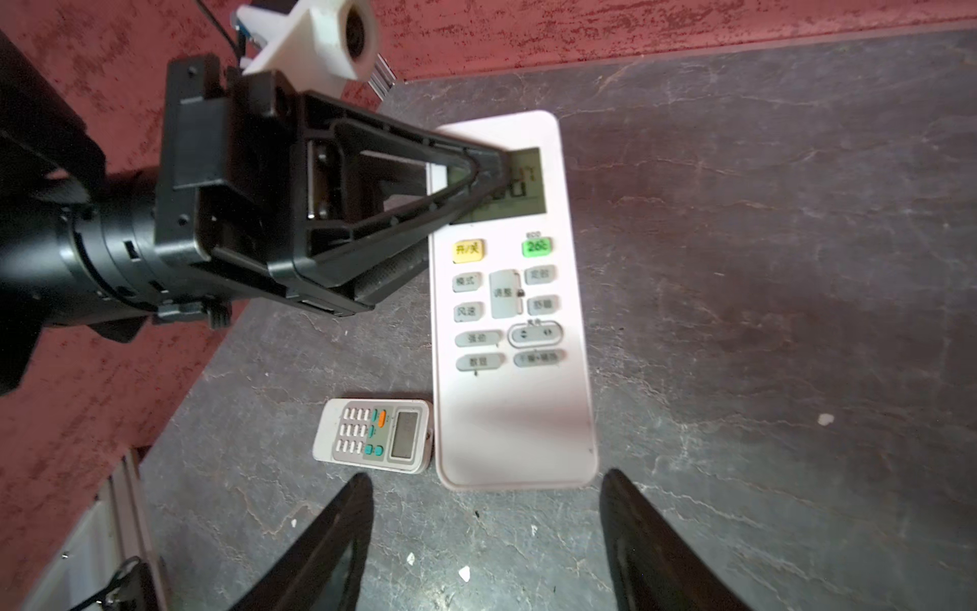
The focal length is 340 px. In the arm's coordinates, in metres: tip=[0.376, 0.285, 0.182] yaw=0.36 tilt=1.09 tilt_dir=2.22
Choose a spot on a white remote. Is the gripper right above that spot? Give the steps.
White remote: at (513, 412)
Spot straight below the gripper: (512, 497)
Error right in the image ~ 0.005 m
Error up in the image ~ 0.023 m
Image right, in the arm's axes = (cos(yaw), sin(yaw)) = (cos(0.36), sin(0.36)) = (0.936, 0.352)
Image up, in the arm's axes = (-sin(yaw), cos(yaw)) = (-0.352, 0.936)
Move = error right * image right + error up * image up = 0.005 * (0.936, 0.352) + 0.023 * (-0.352, 0.936) = (-0.003, 0.023) m
Target = tip + move = (0.376, 0.285) + (-0.003, 0.023) = (0.373, 0.308) m
Length of the move = sqrt((-0.003)**2 + 0.023**2) = 0.023 m
Lined up (within 0.02 m)? 0.023 >= 0.02, so no
